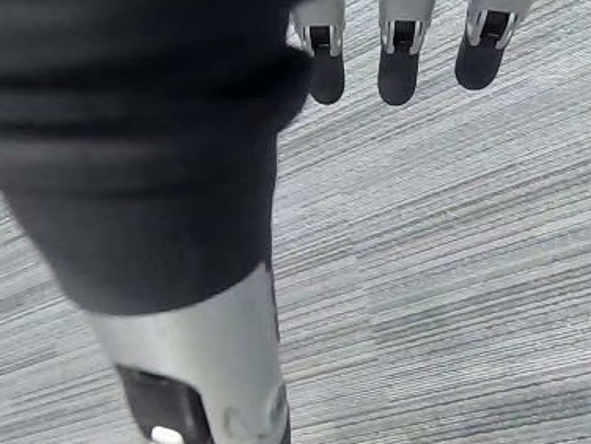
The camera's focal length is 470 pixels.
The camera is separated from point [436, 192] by 64 centimeters.
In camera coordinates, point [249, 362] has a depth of 7 centimeters.
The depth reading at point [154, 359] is 6 centimeters.
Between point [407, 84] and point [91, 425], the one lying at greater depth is point [91, 425].
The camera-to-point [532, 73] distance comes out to 62 centimeters.
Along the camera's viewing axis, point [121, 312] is 6 centimeters out.
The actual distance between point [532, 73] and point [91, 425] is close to 89 centimeters.
